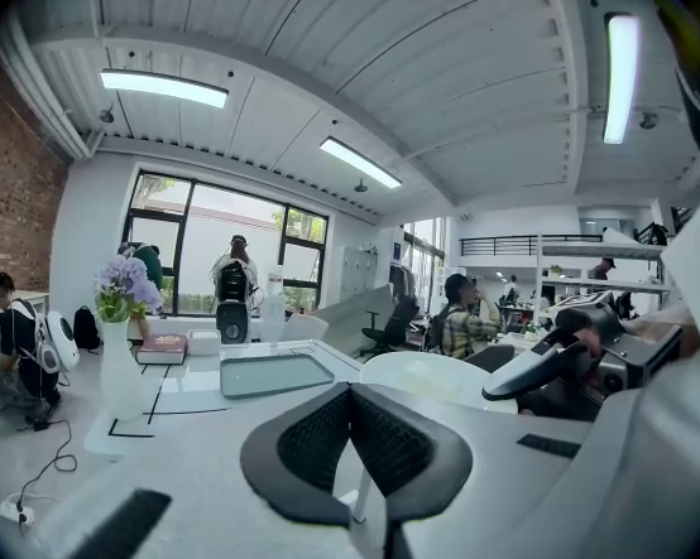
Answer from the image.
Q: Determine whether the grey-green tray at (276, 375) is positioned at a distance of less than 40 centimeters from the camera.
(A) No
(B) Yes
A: A
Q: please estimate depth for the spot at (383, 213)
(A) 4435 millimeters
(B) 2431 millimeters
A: A
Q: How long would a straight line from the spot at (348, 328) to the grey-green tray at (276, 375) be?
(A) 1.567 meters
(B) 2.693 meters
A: B
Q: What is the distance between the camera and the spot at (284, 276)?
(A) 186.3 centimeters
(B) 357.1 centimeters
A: B
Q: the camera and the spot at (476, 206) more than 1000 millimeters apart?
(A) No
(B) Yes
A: B
